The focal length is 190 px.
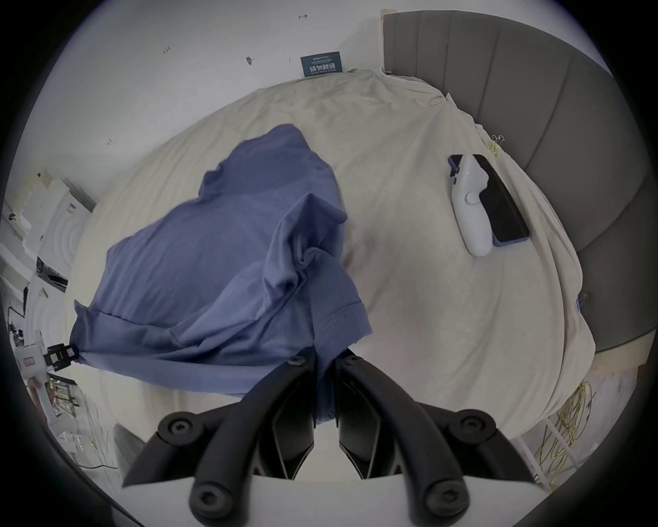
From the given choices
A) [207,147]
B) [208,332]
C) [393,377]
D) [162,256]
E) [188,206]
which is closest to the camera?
[393,377]

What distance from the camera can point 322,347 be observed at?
10.1 cm

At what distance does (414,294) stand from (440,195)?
142 millimetres

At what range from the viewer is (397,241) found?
8.17 inches

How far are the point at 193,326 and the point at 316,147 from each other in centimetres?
32.2

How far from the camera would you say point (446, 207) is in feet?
0.700

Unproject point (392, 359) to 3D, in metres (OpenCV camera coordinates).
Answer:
(0.060, 0.090, 0.164)

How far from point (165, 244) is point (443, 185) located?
45.2 centimetres

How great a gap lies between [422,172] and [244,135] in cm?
40.7

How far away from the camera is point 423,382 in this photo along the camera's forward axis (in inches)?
5.89

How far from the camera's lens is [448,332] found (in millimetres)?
163

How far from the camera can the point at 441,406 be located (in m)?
0.135

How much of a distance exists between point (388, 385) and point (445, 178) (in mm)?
275

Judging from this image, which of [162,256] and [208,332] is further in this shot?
[162,256]

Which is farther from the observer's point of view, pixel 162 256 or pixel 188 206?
pixel 188 206

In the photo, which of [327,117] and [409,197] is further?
[327,117]

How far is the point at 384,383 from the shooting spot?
0.066 meters

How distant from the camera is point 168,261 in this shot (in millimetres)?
249

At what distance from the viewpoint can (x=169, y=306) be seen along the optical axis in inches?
8.67

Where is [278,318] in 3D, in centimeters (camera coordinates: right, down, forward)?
(-5.0, 5.4, 18.4)

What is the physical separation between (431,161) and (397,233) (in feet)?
0.487

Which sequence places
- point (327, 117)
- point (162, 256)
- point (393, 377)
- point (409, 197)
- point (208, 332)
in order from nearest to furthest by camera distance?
point (393, 377) < point (208, 332) < point (409, 197) < point (162, 256) < point (327, 117)

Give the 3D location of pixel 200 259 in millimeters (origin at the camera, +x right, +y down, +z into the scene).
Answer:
(-184, -6, 241)
